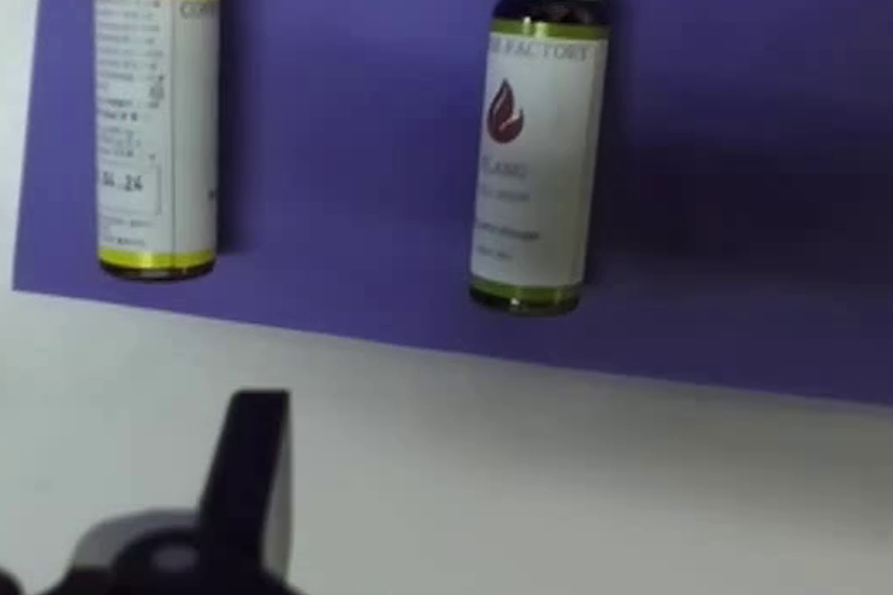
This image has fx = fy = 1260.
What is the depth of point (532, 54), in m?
0.248
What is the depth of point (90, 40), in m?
0.261
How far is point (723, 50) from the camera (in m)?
0.272
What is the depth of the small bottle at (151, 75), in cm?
24.1
